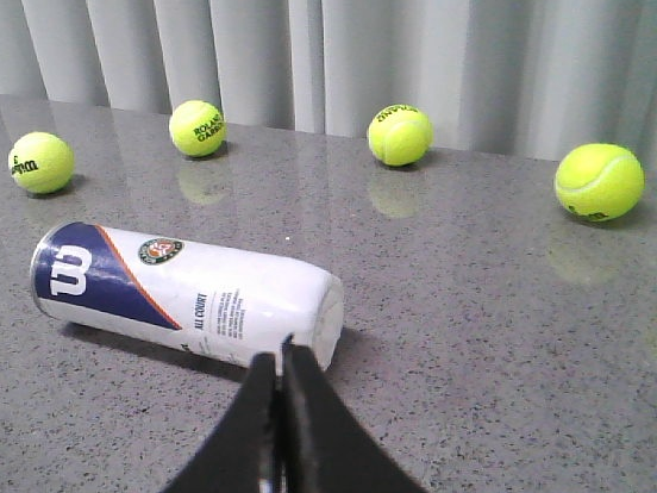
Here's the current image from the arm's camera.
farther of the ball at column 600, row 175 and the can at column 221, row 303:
The ball
